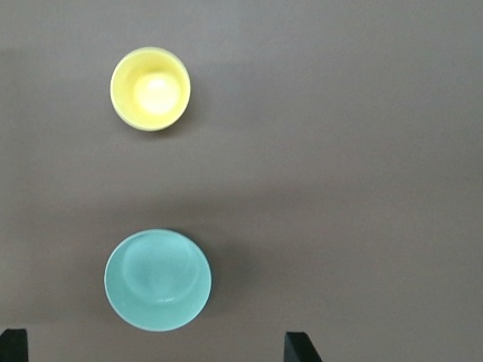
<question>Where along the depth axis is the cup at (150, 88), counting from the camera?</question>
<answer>Depth: 48.9 centimetres.</answer>
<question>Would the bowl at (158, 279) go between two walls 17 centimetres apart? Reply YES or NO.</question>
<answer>YES</answer>
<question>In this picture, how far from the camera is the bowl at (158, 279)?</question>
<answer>Depth: 53.3 centimetres.</answer>
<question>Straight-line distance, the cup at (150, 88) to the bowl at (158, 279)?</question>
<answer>I get 23.1 centimetres.</answer>
